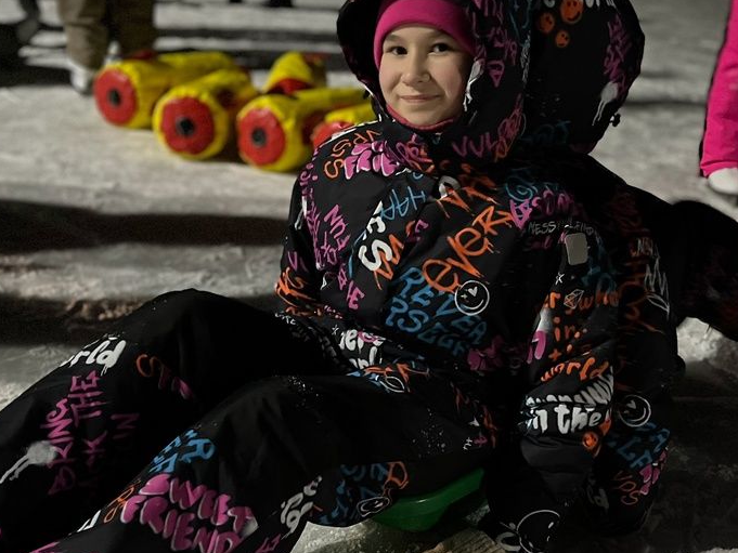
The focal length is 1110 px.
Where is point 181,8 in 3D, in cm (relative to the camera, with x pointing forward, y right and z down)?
(612, -102, -145)

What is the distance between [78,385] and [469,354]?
1.73 feet

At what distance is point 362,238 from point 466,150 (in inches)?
7.6

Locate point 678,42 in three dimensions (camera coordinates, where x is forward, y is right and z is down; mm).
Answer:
(6240, 1728, -1302)

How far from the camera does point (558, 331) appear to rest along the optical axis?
1494mm

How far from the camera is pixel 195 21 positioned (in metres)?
5.78

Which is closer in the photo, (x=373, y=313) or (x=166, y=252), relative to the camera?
(x=373, y=313)

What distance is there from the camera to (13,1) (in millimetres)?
6116

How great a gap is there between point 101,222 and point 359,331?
62.1 inches

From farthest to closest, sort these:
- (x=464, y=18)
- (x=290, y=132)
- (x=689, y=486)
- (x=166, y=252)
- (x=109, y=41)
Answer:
(x=109, y=41) > (x=290, y=132) > (x=166, y=252) > (x=689, y=486) > (x=464, y=18)

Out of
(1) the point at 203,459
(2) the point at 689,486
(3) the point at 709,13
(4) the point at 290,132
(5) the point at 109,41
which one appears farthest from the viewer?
(3) the point at 709,13

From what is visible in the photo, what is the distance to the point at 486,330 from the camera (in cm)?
153

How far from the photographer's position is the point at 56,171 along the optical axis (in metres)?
3.38

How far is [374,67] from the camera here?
1594 millimetres

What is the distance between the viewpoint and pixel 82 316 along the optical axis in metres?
2.41

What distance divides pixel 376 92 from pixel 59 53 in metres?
3.72

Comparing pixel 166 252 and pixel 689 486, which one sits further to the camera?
pixel 166 252

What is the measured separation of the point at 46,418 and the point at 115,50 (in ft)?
11.7

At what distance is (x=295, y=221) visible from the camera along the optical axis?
1.70m

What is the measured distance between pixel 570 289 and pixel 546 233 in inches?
3.3

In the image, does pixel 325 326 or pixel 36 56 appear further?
pixel 36 56

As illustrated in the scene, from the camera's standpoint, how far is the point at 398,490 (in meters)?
1.41

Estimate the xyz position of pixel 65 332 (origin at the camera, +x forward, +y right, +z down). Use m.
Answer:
(2.32, -0.63, 0.12)
